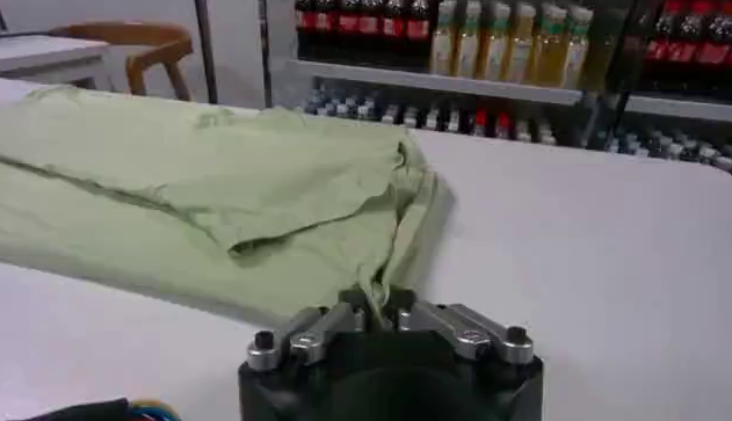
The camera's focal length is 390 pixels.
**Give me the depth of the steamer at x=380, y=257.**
No steamer in view, so I can't say.

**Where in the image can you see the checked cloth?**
I can't find the checked cloth in this picture.

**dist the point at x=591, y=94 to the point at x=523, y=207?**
34.9 in

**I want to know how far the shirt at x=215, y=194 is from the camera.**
12.7 in

